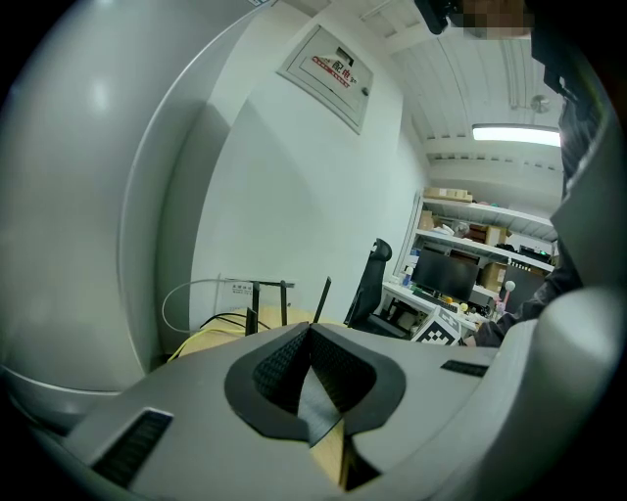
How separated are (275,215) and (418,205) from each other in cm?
199.4

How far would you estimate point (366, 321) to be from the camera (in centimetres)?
84.2

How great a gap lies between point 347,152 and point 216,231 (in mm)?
660

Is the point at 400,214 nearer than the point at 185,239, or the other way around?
the point at 185,239

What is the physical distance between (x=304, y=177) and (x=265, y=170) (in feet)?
0.52

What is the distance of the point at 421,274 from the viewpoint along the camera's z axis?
1375 millimetres

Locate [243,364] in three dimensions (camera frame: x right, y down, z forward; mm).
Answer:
(-29, 52, 51)

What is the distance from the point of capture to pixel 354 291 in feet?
3.07

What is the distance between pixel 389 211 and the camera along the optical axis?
1.39m

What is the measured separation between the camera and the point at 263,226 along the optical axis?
0.51 metres

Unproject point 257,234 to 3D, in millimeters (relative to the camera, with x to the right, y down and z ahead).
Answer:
(-190, -43, 501)

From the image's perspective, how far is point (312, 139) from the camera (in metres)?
0.52

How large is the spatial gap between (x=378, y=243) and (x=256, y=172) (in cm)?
98.3

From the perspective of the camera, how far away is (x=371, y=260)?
109.7cm

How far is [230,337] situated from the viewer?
32.7 cm

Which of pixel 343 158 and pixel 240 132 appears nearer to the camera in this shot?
pixel 240 132

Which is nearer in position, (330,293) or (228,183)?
(228,183)

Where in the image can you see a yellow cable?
(204, 331)
